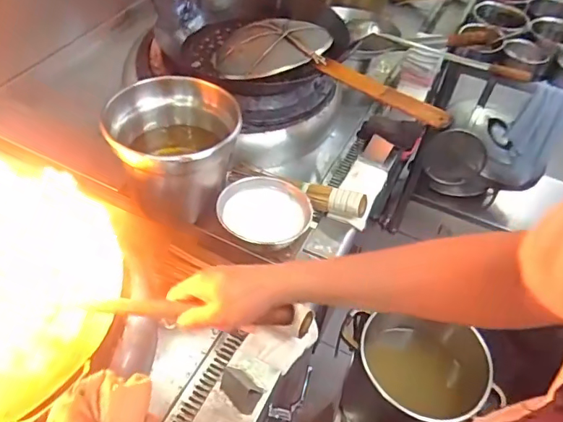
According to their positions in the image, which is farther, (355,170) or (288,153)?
(288,153)

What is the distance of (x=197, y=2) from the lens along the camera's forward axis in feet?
4.127

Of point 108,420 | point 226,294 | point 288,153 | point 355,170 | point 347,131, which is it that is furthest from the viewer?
point 347,131

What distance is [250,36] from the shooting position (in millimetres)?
1101

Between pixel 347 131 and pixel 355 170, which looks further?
pixel 347 131

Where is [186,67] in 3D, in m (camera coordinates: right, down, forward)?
(-0.209, -0.314, 1.064)

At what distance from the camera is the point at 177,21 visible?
122.9cm

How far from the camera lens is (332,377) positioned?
1603 millimetres

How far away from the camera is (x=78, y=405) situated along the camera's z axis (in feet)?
1.315

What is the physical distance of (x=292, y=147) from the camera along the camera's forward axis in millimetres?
1167

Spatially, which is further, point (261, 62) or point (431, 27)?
point (431, 27)

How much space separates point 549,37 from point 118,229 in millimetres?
1345

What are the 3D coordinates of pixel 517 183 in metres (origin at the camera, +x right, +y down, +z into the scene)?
(0.773, -0.089, 1.629)

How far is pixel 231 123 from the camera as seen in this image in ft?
3.106

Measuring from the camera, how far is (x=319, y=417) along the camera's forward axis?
58.98 inches

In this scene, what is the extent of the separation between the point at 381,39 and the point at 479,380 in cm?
89.9

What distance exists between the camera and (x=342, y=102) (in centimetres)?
140.2

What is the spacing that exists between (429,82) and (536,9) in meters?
0.486

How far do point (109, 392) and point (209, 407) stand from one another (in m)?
0.333

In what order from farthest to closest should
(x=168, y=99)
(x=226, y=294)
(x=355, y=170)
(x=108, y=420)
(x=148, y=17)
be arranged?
(x=148, y=17), (x=355, y=170), (x=168, y=99), (x=226, y=294), (x=108, y=420)

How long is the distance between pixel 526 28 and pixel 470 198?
24.18 inches

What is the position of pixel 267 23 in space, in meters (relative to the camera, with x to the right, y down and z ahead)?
(-0.034, -0.433, 1.127)

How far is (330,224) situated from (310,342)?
25.4 centimetres
